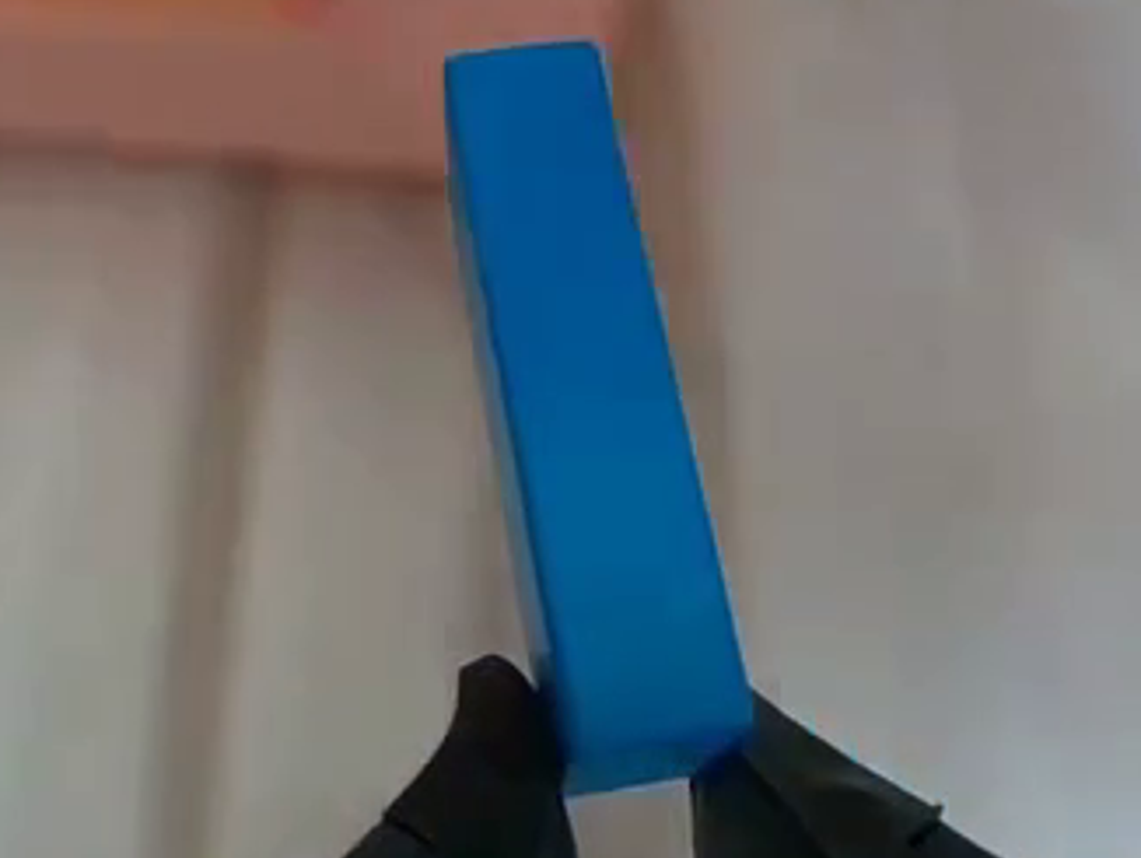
Depth relative to the camera, the blue bar block at pixel <586, 386> vs the salmon tray at pixel <257, 54>: closer or farther? Answer in JSON.
Answer:
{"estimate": "closer"}
For the blue bar block at pixel <586, 386> to end up at the salmon tray at pixel <257, 54>, does it shift right or left? Answer in JSON.
Answer:
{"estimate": "left"}
Quick one: the blue bar block at pixel <586, 386> wider than 30 mm? Answer in JSON.
Answer:
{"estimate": false}
If the robot picked up the blue bar block at pixel <586, 386> and carried it over to the salmon tray at pixel <257, 54>, would it move up or down in the image? Answer in JSON.
Answer:
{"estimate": "up"}
